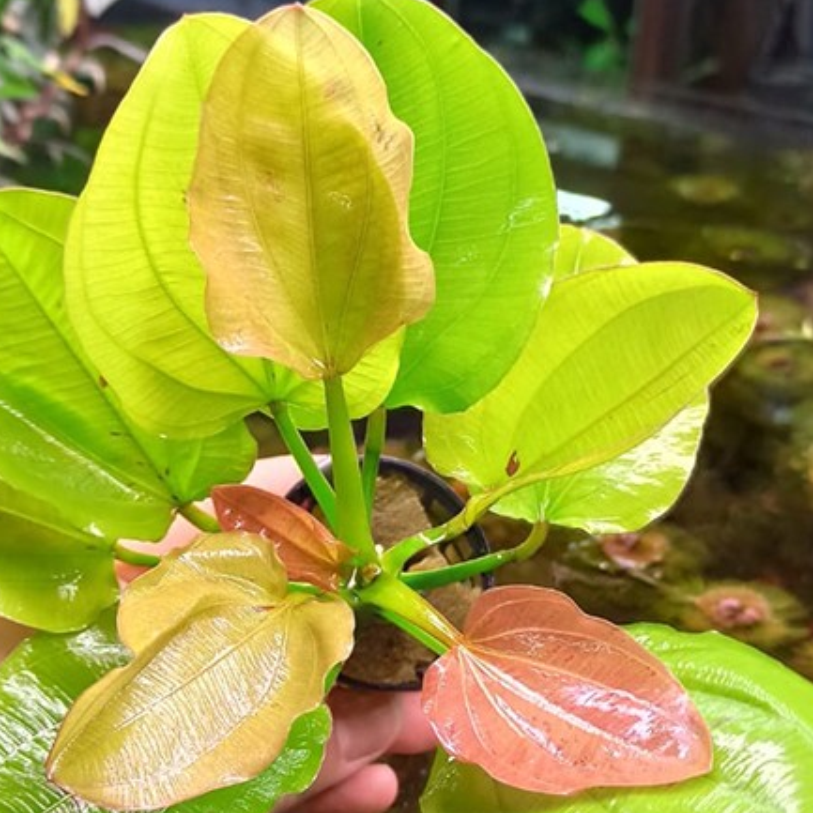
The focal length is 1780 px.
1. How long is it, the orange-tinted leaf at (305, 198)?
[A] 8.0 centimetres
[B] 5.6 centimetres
[A] 8.0 centimetres
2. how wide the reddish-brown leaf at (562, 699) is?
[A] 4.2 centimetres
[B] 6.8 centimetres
[A] 4.2 centimetres
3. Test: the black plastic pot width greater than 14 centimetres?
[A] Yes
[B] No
[B] No
